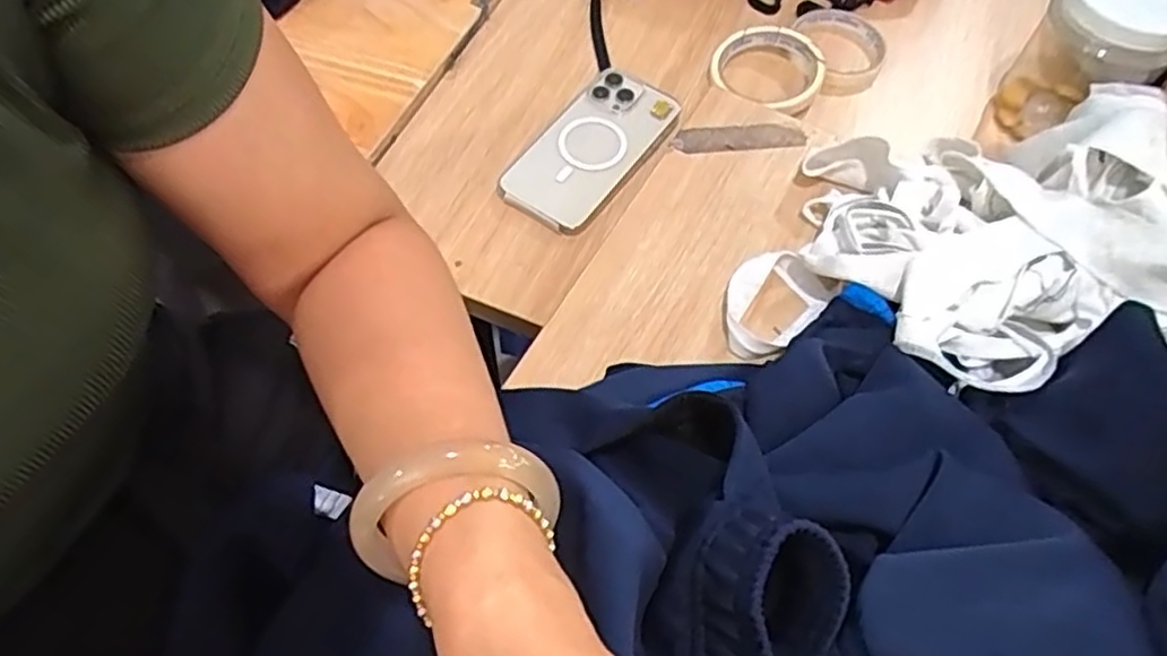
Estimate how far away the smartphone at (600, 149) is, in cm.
60.5
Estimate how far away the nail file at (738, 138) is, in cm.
57.2
